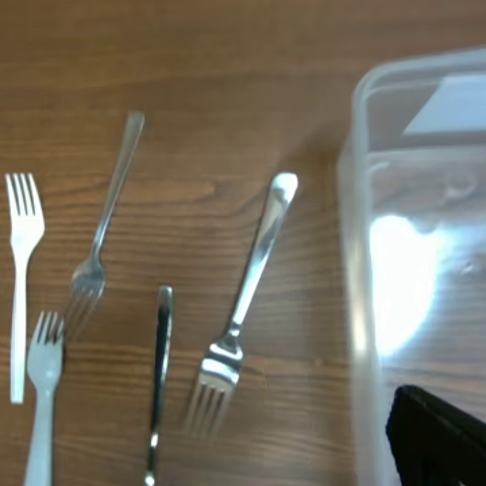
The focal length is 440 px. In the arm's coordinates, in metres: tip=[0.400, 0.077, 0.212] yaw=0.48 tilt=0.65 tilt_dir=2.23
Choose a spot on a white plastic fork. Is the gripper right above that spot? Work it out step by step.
White plastic fork: at (24, 204)
Spot straight below the gripper: (218, 347)
Gap right in the picture ≈ -0.150 m
Gap up in the picture ≈ 0.106 m
Picture right, in the arm's axes = (cos(yaw), sin(yaw)) = (cos(0.48), sin(0.48)) = (0.887, 0.462)
Picture up, in the arm's axes = (-sin(yaw), cos(yaw)) = (-0.462, 0.887)
Move = gap right * picture right + gap up * picture up = -0.150 * (0.887, 0.462) + 0.106 * (-0.462, 0.887) = (-0.182, 0.025) m
Target = tip + move = (0.400, 0.077) + (-0.182, 0.025) = (0.218, 0.102) m
Length of the move = sqrt((-0.182)^2 + 0.025^2) = 0.184 m
Lined up (within 0.02 m)? 0.184 >= 0.02, so no
